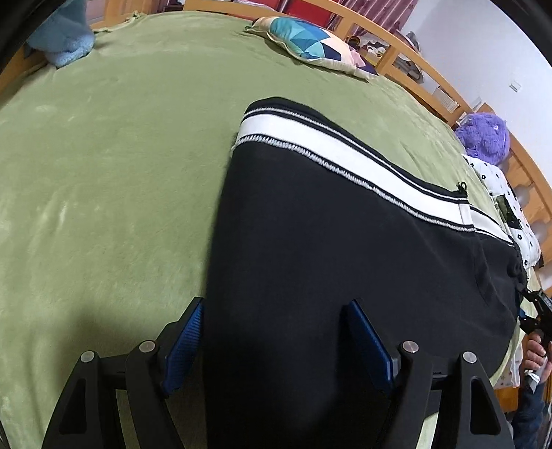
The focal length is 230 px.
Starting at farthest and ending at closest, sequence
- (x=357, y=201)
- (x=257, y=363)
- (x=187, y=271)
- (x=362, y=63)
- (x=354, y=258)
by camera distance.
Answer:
(x=362, y=63) → (x=357, y=201) → (x=354, y=258) → (x=187, y=271) → (x=257, y=363)

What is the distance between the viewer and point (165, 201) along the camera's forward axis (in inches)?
5.22

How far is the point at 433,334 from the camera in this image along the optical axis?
12.3 centimetres

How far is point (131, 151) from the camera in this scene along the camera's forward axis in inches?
5.69

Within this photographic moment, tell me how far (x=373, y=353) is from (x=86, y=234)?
0.532 feet

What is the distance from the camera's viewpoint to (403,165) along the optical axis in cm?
30.5

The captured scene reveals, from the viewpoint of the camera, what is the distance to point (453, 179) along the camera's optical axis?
42.6 centimetres

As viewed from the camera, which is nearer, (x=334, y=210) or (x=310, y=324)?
(x=310, y=324)

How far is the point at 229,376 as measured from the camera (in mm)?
81

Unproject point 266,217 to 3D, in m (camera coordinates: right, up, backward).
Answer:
(-0.005, 0.004, -0.122)

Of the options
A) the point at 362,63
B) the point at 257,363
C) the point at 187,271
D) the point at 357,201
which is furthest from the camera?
the point at 362,63

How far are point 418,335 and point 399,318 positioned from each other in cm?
2.2

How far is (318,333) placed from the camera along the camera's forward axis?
10.1 centimetres

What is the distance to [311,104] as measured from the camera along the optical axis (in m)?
0.295

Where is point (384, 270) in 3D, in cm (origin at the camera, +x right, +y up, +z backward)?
(7.4, -3.0, -14.0)

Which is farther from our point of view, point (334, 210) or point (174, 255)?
point (334, 210)

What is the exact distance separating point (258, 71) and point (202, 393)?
1.359 ft

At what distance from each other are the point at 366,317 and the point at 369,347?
16mm

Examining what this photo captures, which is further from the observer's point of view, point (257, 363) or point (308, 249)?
point (308, 249)

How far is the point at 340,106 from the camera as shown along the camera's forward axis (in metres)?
0.341

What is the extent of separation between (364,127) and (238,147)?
0.263 meters

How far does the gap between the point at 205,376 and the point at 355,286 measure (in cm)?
9.7

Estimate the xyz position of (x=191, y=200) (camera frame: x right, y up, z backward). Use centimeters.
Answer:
(-5.5, 1.6, -13.9)
